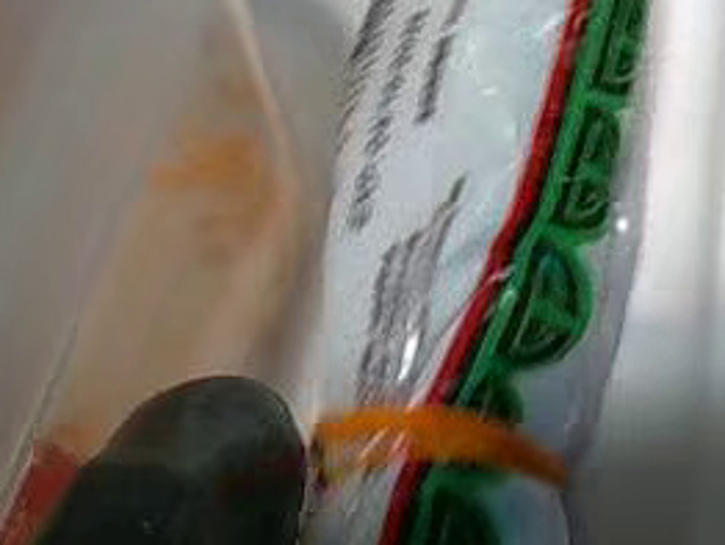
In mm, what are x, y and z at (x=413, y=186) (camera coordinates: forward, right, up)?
(103, 5, 8)

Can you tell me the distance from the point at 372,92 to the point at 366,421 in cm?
3.6

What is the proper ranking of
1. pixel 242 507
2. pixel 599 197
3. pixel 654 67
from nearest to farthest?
pixel 242 507
pixel 599 197
pixel 654 67

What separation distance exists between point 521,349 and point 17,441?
41 mm

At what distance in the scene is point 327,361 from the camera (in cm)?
9.8

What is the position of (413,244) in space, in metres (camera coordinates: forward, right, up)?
(0.099, 0.005, 0.002)

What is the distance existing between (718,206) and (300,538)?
6.3cm

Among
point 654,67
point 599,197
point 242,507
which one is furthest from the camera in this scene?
point 654,67

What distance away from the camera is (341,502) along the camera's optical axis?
0.293 feet

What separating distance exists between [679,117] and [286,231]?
4.8 cm

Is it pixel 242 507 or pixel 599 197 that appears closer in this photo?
pixel 242 507

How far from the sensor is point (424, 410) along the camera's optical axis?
0.086m

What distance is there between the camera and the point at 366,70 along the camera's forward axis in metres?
0.118

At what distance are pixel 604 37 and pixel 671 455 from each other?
4.2 cm

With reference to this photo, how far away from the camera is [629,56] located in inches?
4.45

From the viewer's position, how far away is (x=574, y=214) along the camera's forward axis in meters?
0.100

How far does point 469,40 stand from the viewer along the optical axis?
0.111 meters

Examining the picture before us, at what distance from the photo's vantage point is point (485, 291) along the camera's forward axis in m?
0.093

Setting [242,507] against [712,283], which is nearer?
[242,507]

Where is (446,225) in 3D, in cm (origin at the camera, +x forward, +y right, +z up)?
(9.9, 0.7, 0.4)

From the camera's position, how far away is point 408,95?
109 millimetres

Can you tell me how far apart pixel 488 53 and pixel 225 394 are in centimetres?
4.2
